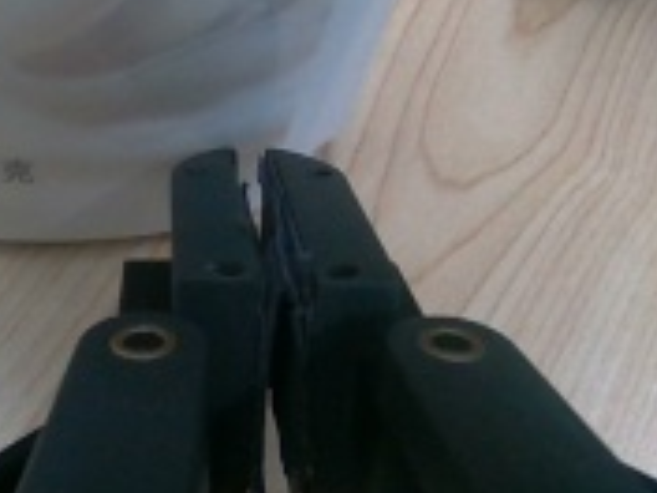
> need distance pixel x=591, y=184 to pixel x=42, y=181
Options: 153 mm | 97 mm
97 mm
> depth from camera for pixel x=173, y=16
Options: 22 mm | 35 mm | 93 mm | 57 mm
93 mm
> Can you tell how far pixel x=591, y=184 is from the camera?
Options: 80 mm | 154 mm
154 mm
